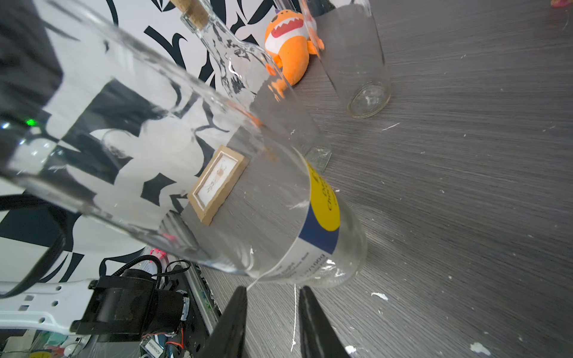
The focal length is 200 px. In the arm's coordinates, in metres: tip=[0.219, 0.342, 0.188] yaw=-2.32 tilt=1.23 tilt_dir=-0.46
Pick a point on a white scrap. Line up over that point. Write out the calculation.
White scrap: at (476, 347)
Going straight down, the gripper lands at: (381, 324)
Gap right in the picture ≈ 0.067 m
Gap up in the picture ≈ -0.017 m
Picture right, in the arm's axes = (cos(yaw), sin(yaw)) = (cos(-2.32), sin(-2.32)) = (-0.681, -0.732)
Picture up, in the arm's axes = (-sin(yaw), cos(yaw)) = (0.732, -0.681)
Move = gap right × picture right + gap up × picture up = 0.067 × (-0.681, -0.732) + (-0.017) × (0.732, -0.681) = (-0.058, -0.037) m
New position = tip + move = (0.219, 0.342) + (-0.058, -0.037) = (0.161, 0.305) m
Length of the move = √((-0.058)² + (-0.037)²) = 0.069 m
Lined up before the move (within 0.02 m)? 0.069 ≥ 0.02, so no
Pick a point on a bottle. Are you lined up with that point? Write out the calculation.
Bottle: at (253, 81)
Going straight down, the gripper lands at: (381, 324)
Gap right in the picture ≈ -0.023 m
Gap up in the picture ≈ 0.195 m
Picture right, in the arm's axes = (cos(yaw), sin(yaw)) = (cos(-2.32), sin(-2.32)) = (-0.681, -0.732)
Picture up, in the arm's axes = (-sin(yaw), cos(yaw)) = (0.732, -0.681)
Move = gap right × picture right + gap up × picture up = -0.023 × (-0.681, -0.732) + 0.195 × (0.732, -0.681) = (0.158, -0.116) m
New position = tip + move = (0.219, 0.342) + (0.158, -0.116) = (0.377, 0.226) m
Length of the move = √(0.158² + (-0.116)²) = 0.196 m
Lined up (within 0.02 m)? 0.196 ≥ 0.02, so no
